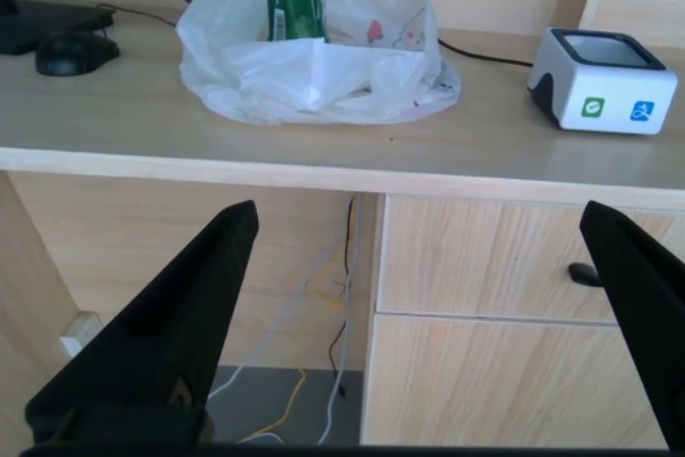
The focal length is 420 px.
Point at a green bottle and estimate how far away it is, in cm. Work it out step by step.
Pixel: (292, 13)
Edges: (269, 15), (324, 14)
Size in pixels = √((324 − 269)² + (15 − 14)²) = 55 px
True size ≈ 5.5 cm
Distance = focal length × true size ÷ size in pixels = 420 × 5.5 ÷ 55 = 42.0 cm
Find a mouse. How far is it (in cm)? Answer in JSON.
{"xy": [73, 52], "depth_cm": 41.0}
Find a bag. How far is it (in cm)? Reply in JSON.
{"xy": [372, 78], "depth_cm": 27.1}
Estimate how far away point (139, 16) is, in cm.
59.0
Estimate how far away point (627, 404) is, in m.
0.480
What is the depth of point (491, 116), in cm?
39.3
